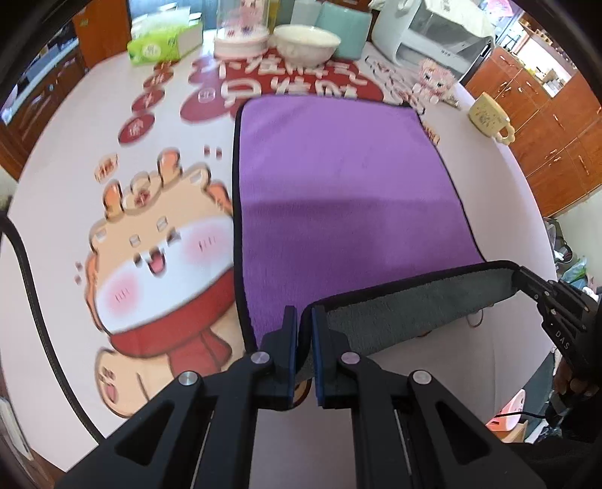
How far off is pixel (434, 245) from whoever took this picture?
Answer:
Roughly 229 millimeters from the viewpoint.
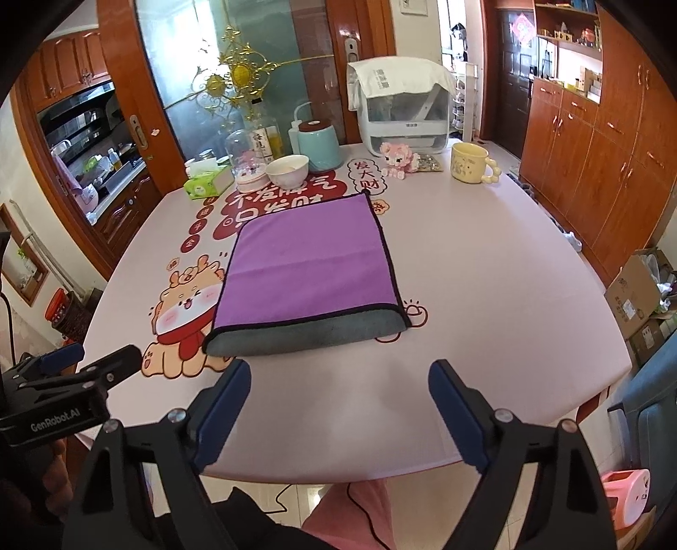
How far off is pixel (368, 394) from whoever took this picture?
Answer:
Roughly 293 millimeters from the viewpoint.
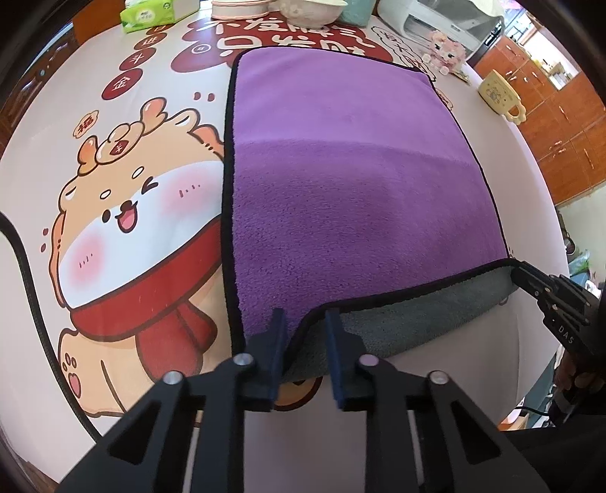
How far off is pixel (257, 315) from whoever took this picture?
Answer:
Roughly 129 millimeters from the viewpoint.
